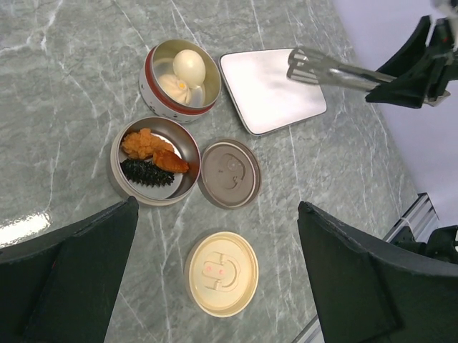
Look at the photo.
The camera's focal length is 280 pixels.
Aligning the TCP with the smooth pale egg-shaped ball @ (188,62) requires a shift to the left.
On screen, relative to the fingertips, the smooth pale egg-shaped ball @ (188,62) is higher.
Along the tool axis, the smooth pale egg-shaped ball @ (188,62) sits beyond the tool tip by 31 cm.
